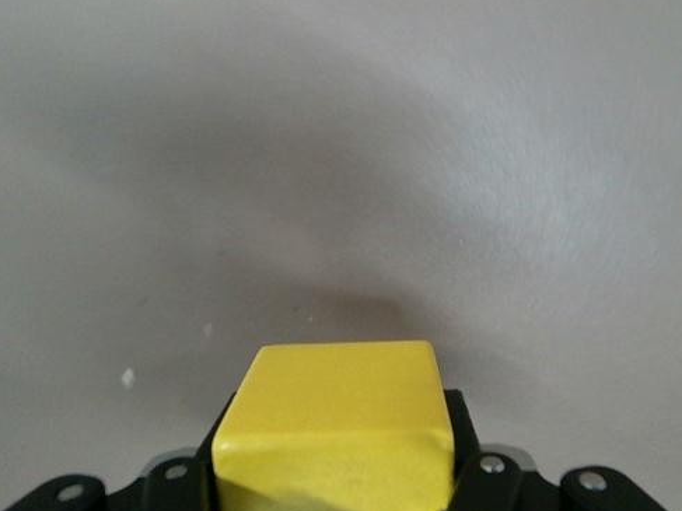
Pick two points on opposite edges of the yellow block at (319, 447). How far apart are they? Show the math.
Physical size ≈ 4.9 cm
Opposite edges: (213, 447), (453, 447)
Apparent size = 453 - 213 = 240 px
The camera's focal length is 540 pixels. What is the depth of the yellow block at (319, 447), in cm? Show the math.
Distance = focal length * physical size / apparent size = 540 * 4.9 / 240 = 11.0 cm
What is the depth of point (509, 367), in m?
0.190
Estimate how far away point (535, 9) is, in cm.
17.3
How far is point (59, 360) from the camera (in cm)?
18.7
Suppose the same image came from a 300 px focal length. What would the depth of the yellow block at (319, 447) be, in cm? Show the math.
Distance = focal length * physical size / apparent size = 300 * 4.9 / 240 = 6.1 cm
